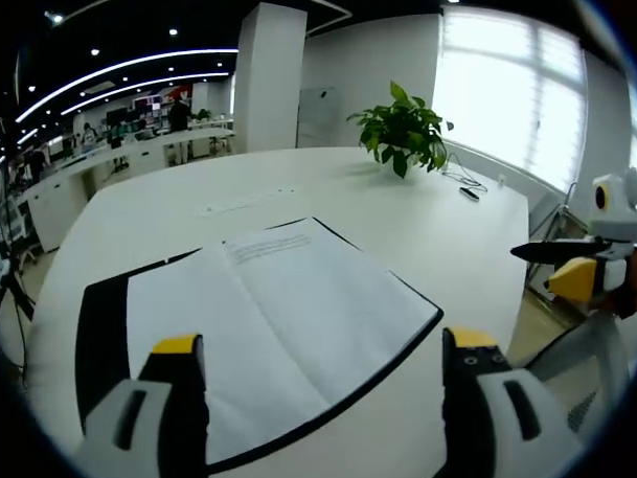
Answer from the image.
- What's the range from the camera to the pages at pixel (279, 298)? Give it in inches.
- approx. 10.3 in
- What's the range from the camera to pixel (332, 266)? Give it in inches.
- approx. 12.6 in
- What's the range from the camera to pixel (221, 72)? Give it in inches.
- approx. 184.9 in
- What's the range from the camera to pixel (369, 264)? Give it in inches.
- approx. 12.9 in
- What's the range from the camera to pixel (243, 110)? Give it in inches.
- approx. 91.7 in
